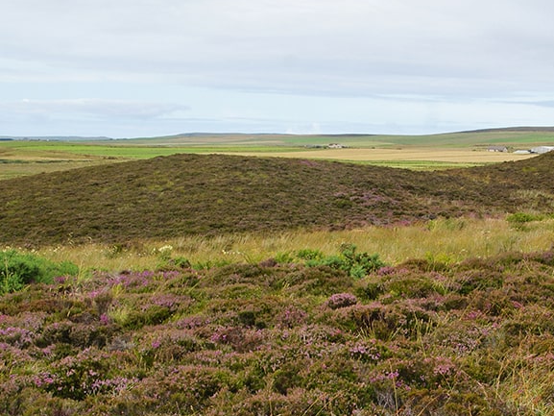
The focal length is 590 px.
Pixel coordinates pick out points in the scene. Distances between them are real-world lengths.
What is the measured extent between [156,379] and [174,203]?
1760 cm

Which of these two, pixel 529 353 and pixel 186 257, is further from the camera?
pixel 186 257

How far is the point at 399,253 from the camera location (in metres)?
12.8

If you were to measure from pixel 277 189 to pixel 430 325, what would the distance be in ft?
60.0

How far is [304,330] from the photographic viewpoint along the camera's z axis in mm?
6420

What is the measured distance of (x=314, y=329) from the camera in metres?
6.46

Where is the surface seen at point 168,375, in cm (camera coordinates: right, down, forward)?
(-94, 147, 543)

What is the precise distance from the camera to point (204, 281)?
9.06 m

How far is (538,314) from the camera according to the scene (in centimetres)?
671

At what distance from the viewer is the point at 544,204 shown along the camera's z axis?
81.8 ft

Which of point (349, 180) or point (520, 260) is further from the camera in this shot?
point (349, 180)

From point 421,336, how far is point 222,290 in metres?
3.09

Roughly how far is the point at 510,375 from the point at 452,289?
9.38ft

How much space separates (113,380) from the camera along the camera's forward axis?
5434 millimetres

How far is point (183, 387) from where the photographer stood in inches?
201

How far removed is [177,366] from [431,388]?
2.32m

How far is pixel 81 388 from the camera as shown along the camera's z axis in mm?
5401

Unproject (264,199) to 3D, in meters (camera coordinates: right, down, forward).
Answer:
(-0.43, -0.34, 23.12)

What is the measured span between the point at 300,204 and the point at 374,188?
15.2 feet

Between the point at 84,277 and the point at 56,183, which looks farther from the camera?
the point at 56,183

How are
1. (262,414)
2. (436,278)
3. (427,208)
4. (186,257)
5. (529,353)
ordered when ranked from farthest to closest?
(427,208)
(186,257)
(436,278)
(529,353)
(262,414)

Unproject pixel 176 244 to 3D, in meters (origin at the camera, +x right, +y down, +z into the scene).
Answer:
(-2.73, 1.00, 16.85)

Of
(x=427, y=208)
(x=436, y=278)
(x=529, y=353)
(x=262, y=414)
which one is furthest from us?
(x=427, y=208)
